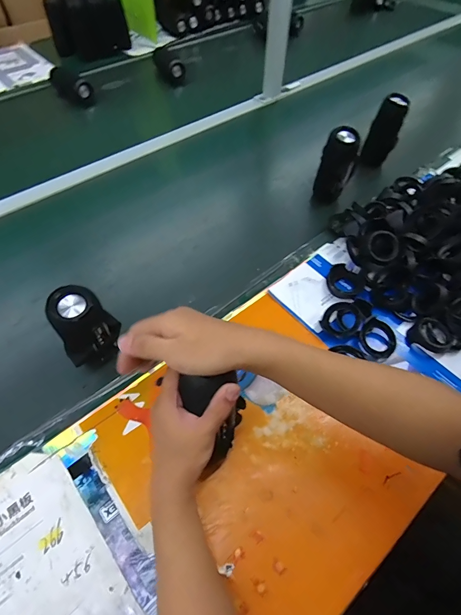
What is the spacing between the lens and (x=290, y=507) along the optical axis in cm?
42.3

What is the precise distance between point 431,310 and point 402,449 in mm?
304

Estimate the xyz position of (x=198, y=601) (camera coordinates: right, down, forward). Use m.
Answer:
(-0.030, 0.276, 0.317)

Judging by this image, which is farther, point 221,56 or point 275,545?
point 221,56

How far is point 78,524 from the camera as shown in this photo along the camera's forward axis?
0.411m

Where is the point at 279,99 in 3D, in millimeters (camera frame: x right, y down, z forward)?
(160, -674, 1094)

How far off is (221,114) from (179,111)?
0.300m

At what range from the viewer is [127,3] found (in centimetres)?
132.1

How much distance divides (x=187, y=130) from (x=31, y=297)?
66.7 centimetres

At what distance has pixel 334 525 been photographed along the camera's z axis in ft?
1.347

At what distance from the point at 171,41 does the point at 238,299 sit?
1.248m

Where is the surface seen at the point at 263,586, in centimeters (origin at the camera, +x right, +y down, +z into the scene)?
(3.7, 31.3, 37.9)

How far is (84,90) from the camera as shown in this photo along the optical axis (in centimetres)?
102.9

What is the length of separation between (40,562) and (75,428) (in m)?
0.151

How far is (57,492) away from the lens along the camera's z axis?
0.430 m

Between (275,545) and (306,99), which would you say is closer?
(275,545)

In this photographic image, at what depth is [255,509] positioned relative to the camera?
423mm

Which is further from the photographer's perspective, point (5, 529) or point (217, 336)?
point (5, 529)

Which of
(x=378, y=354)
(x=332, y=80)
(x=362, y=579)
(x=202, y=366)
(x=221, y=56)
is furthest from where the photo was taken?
(x=221, y=56)

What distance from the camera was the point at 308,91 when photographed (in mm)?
1049

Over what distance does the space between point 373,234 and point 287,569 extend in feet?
1.658

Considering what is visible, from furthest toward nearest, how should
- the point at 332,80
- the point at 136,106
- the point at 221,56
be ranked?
the point at 221,56 > the point at 136,106 > the point at 332,80

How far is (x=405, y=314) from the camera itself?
0.575 metres
